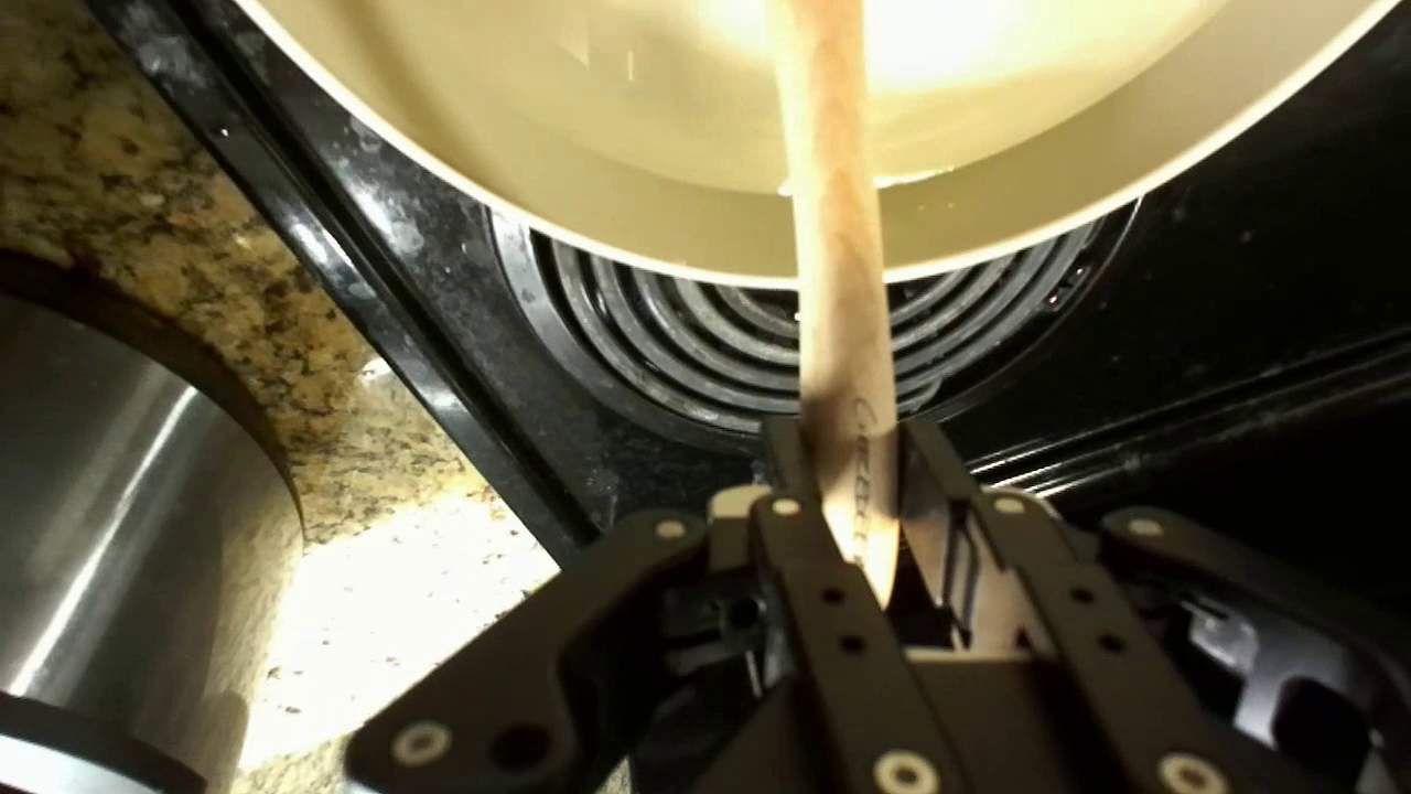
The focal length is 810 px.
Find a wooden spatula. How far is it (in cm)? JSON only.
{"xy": [816, 62], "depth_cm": 16.0}
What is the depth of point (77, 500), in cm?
24.5
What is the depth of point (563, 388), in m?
0.307
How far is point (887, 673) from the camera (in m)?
0.084
